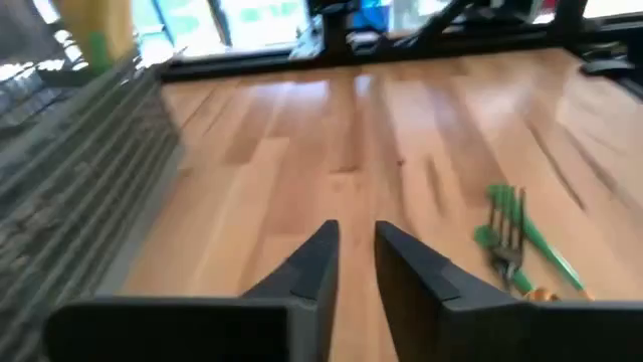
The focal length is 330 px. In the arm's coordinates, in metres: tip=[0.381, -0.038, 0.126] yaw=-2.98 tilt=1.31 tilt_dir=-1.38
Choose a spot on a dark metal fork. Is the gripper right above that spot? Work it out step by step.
Dark metal fork: at (507, 233)
Going straight down, the gripper lands: below the picture
Error right in the picture ≈ 0.118 m
Error up in the picture ≈ 0.102 m
Picture right, in the arm's axes = (cos(yaw), sin(yaw)) = (cos(-2.98), sin(-2.98)) = (-0.987, -0.161)
Picture up, in the arm's axes = (-sin(yaw), cos(yaw)) = (0.161, -0.987)
Move = error right × picture right + error up × picture up = 0.118 × (-0.987, -0.161) + 0.102 × (0.161, -0.987) = (-0.100, -0.120) m
New position = tip + move = (0.381, -0.038) + (-0.100, -0.120) = (0.281, -0.158) m
Distance to move = √((-0.100)² + (-0.120)²) = 0.156 m
Lined up (within 0.02 m)? 0.156 ≥ 0.02, so no
